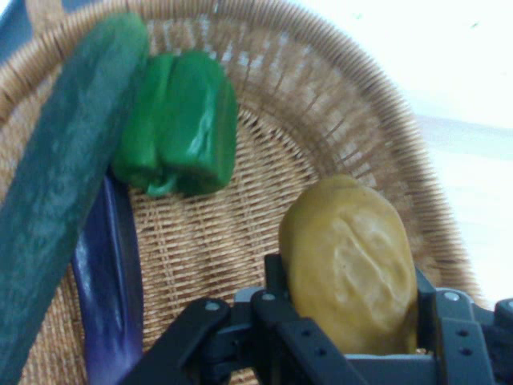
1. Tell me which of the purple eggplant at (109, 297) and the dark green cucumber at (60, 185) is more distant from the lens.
The purple eggplant.
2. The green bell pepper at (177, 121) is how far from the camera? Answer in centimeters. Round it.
About 27 centimeters.
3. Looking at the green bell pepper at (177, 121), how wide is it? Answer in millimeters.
About 69 millimeters.
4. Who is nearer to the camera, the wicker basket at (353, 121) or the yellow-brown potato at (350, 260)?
The yellow-brown potato.
